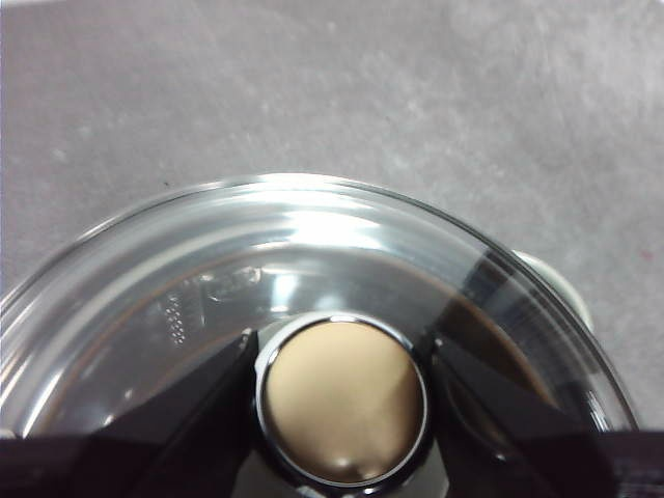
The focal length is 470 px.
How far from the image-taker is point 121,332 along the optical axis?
0.179 metres

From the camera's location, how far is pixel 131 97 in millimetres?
434

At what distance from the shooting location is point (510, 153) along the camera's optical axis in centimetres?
48.4

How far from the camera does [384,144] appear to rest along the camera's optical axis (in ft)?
1.507

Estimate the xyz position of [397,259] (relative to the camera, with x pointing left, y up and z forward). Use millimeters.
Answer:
(-24, -4, 195)

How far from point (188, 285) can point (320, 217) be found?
60 mm

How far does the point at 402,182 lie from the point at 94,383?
0.321 meters

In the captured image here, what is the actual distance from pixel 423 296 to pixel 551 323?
1.92 inches

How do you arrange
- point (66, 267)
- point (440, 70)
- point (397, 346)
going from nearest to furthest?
1. point (397, 346)
2. point (66, 267)
3. point (440, 70)

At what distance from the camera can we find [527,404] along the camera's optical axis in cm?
8.8

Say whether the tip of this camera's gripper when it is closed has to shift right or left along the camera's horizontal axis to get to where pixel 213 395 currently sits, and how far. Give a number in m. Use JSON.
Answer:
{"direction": "left", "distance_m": 0.026}

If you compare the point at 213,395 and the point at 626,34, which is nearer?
the point at 213,395

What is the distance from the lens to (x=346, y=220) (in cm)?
19.7

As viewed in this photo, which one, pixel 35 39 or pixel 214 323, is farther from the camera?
pixel 35 39

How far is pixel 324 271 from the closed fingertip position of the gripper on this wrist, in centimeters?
6.4

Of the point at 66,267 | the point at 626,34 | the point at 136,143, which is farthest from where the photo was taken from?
the point at 626,34

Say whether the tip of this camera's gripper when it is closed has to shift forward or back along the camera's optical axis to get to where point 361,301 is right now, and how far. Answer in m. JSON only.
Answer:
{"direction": "forward", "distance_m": 0.058}

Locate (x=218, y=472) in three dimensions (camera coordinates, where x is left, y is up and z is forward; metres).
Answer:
(0.026, -0.048, 0.103)

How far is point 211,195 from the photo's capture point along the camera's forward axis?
0.193 meters

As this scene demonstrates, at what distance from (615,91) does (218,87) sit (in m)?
0.474

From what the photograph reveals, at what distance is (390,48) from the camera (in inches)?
21.69

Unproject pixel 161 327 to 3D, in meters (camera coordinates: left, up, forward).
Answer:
(0.070, -0.030, 0.185)

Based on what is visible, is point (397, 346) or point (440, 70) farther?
point (440, 70)

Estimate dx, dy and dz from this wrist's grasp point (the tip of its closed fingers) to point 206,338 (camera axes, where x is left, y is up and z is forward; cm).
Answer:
(5.3, -0.9, 5.6)

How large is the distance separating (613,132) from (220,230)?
0.509 meters

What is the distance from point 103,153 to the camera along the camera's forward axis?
1.287 ft

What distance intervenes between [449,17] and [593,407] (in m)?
0.571
